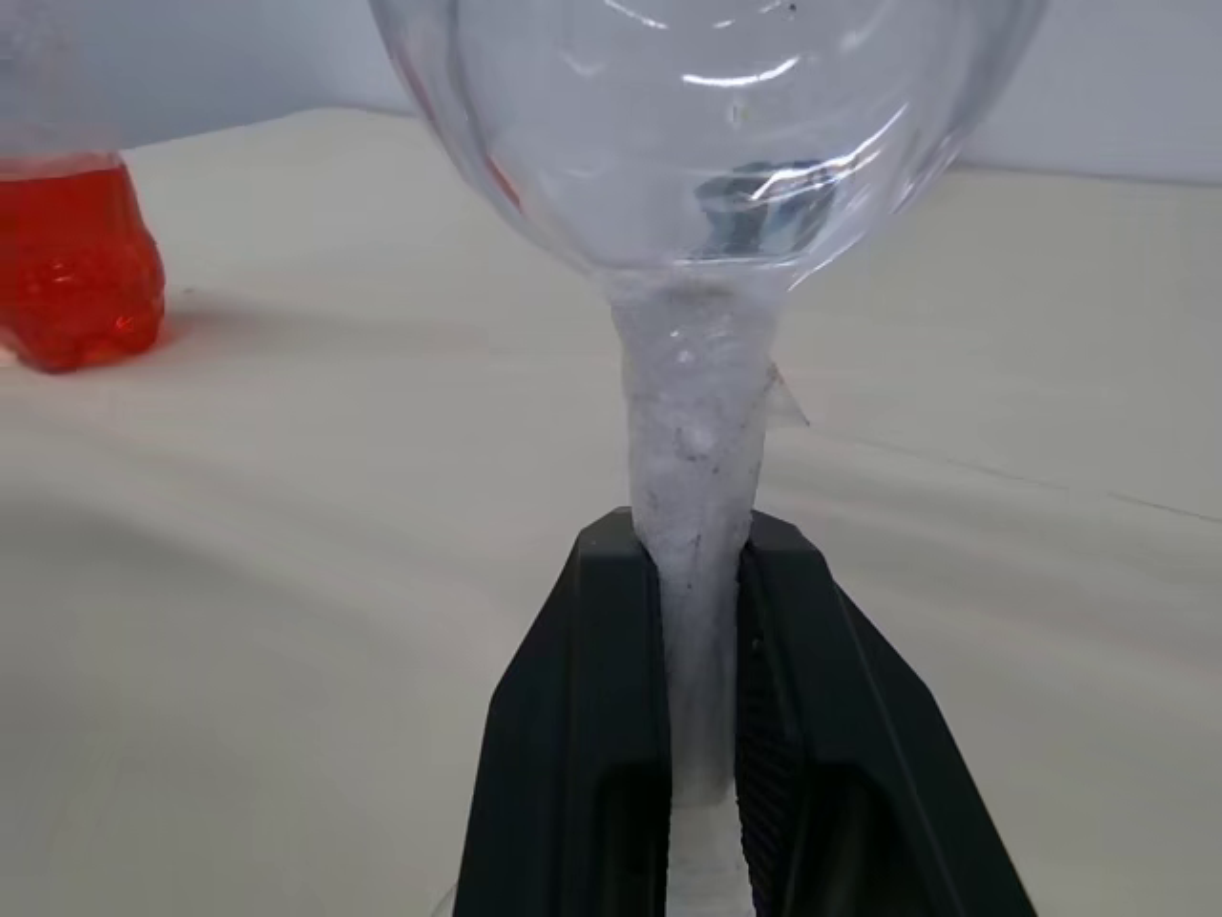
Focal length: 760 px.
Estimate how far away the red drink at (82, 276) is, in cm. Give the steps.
True size ≈ 8.5 cm
Edge pixels: (82, 153), (82, 367)
Size in pixels = 367 - 153 = 214 px
Distance = focal length × true size / size in pixels = 760 × 8.5 / 214 = 30.2 cm
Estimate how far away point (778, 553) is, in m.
0.07
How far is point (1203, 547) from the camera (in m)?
0.20
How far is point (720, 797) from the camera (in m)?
0.08
